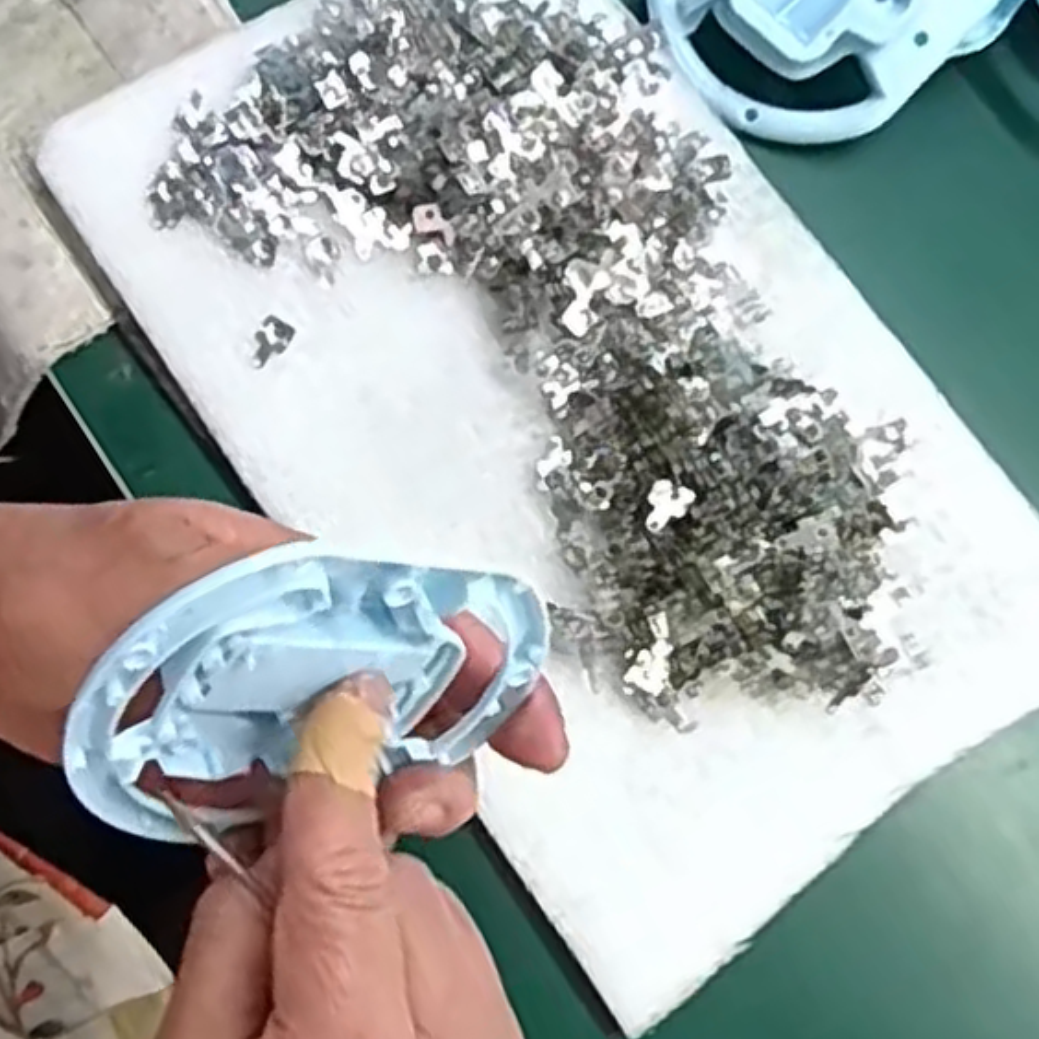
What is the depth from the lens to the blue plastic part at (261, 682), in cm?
25.5
